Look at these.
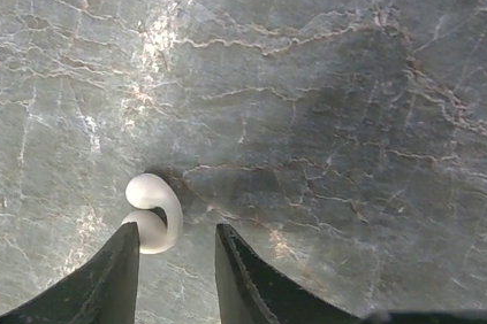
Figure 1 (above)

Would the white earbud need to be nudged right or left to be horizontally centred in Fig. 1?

right

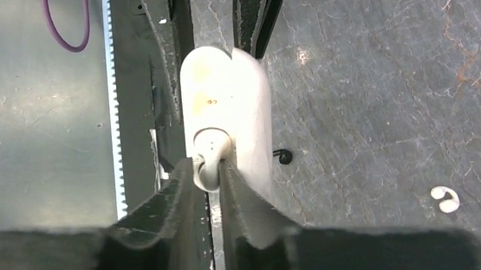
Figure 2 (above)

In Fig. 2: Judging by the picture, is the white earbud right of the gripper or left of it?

right

